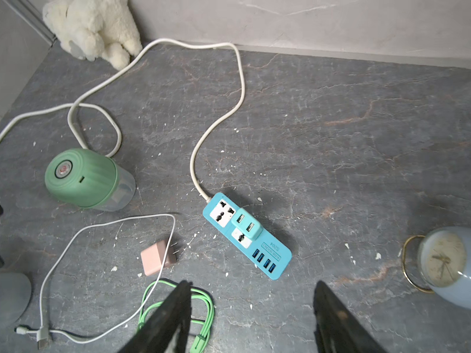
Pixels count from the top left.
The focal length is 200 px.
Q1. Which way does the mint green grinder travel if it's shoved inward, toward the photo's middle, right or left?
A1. Right

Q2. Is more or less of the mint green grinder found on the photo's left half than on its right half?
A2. More

